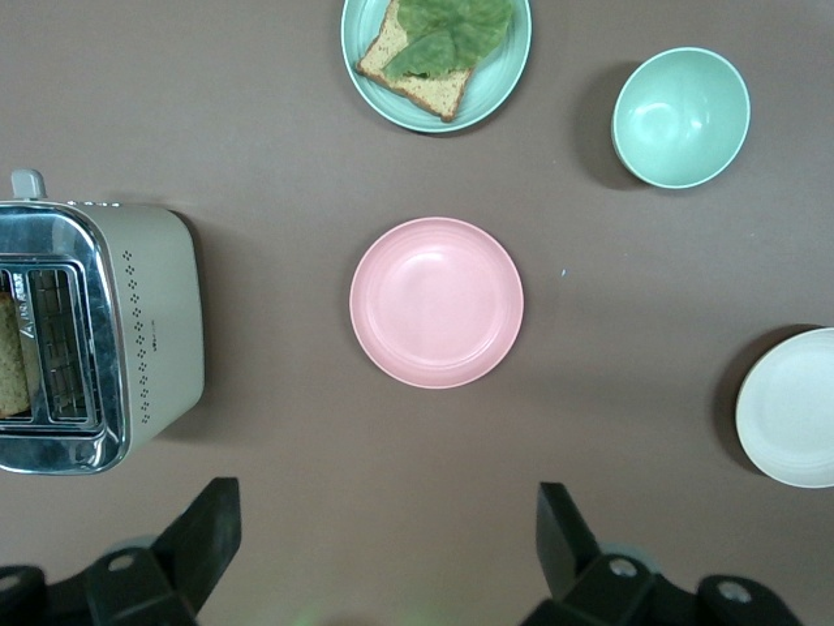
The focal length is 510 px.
Aligning the fingers with the pink plate @ (x=437, y=304), as seen in the wrist camera, takes a vertical move of 40 mm up.
To be in line with the pink plate @ (x=437, y=304), the fingertips should slide 29 mm right.
For the fingertips to be even with the pink plate @ (x=437, y=304), the arm must advance 441 mm.
